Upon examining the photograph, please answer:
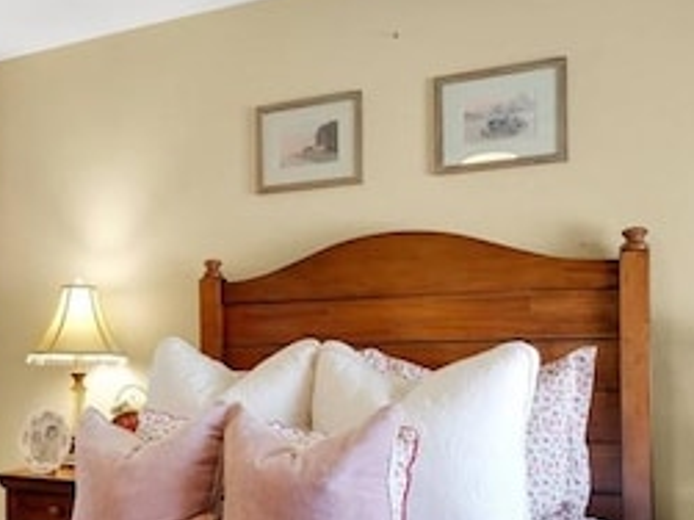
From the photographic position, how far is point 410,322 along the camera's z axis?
2957 millimetres

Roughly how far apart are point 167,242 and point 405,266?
100 cm

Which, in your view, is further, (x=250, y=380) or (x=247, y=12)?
(x=247, y=12)

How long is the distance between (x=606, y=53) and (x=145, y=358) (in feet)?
6.25

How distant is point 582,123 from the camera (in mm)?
3046

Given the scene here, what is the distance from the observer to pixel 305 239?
3.27 meters

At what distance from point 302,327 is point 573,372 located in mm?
890

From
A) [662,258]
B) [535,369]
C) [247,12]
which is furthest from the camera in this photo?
[247,12]

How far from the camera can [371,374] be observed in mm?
2469

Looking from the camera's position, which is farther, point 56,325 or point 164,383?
point 56,325

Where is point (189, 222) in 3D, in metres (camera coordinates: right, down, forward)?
(-0.63, -0.15, 3.42)

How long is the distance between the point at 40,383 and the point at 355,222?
1546mm

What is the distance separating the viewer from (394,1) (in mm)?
3279

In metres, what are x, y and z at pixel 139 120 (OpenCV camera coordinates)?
(-0.86, -0.58, 3.54)

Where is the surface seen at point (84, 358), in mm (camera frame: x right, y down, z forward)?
(-1014, 373, 3187)

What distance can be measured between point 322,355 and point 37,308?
1.67 m

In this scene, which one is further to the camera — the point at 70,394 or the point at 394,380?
the point at 70,394

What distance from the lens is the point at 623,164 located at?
3000 mm

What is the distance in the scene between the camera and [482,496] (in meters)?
2.16

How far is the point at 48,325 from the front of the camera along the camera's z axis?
360 cm

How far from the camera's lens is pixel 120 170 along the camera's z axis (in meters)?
3.55

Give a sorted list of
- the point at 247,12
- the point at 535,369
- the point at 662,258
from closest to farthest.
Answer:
the point at 535,369, the point at 662,258, the point at 247,12

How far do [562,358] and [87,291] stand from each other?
5.76 ft
